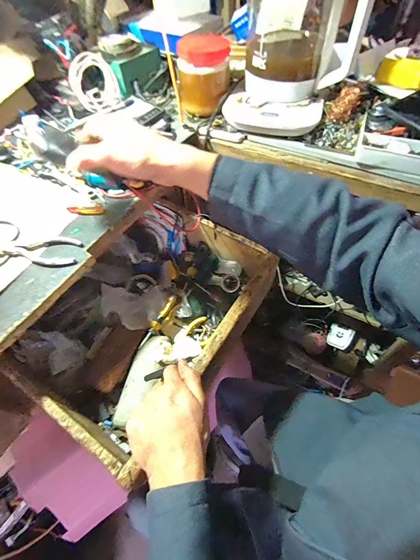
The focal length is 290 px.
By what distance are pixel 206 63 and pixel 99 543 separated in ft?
4.121

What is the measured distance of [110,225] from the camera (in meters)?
0.434

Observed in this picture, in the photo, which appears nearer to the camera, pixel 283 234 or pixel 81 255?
pixel 283 234

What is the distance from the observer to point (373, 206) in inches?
12.25

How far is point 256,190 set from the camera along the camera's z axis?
0.319 m

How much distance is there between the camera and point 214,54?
20.11 inches

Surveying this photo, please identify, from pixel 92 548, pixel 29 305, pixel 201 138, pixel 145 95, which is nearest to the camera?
pixel 29 305

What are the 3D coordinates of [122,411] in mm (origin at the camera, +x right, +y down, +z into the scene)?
(-130, 194, 422)

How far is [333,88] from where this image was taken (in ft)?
1.796

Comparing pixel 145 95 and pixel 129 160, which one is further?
pixel 145 95

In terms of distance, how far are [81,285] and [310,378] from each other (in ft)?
2.402

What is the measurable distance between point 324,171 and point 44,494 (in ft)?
2.792

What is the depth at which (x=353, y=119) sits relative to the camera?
1.561 feet

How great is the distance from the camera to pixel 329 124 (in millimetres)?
478

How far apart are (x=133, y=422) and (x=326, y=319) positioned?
725 mm

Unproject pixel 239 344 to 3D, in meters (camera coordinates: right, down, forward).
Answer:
(0.096, 0.209, 0.931)

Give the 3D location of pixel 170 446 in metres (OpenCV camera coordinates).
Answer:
(-0.044, 0.186, 0.319)

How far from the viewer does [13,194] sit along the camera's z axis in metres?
0.474

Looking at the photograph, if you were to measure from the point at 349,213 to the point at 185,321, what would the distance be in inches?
14.12

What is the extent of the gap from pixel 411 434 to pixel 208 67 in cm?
60.0

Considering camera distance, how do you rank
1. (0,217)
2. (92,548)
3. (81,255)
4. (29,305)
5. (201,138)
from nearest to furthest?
(29,305) < (81,255) < (0,217) < (201,138) < (92,548)

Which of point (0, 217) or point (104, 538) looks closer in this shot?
point (0, 217)

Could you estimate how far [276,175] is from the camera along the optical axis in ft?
1.048
